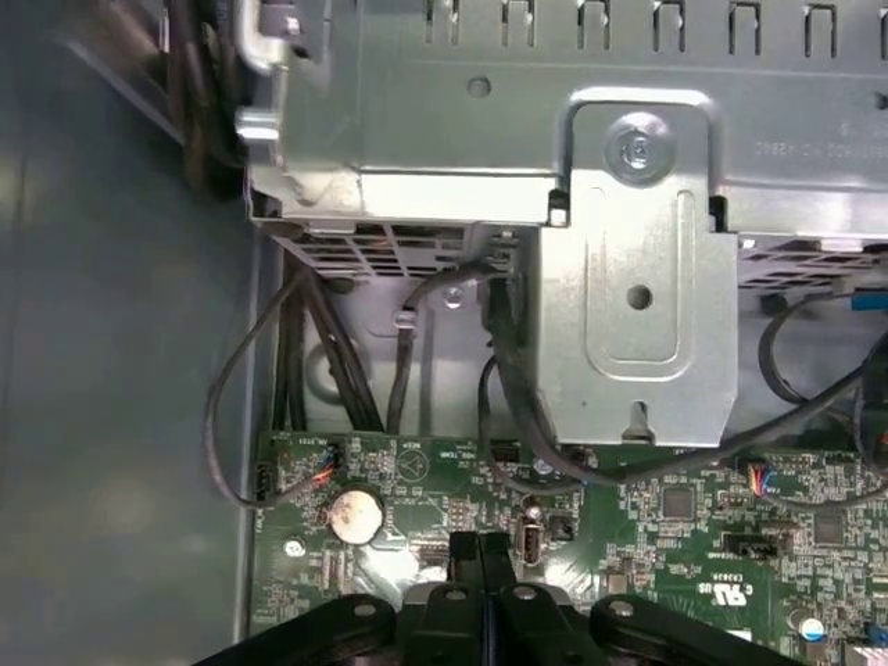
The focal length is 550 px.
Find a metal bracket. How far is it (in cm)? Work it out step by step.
Pixel: (636, 280)
Edge pixels: (631, 439), (641, 99)
Size in the image = √((641 - 631)² + (439 - 99)²) = 340 px
Actual size ≈ 8.4 cm
Distance = focal length · actual size / size in the image = 550 · 8.4 / 340 = 13.6 cm
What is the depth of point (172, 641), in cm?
15.6
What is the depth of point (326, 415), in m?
0.230
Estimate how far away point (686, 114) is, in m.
0.136
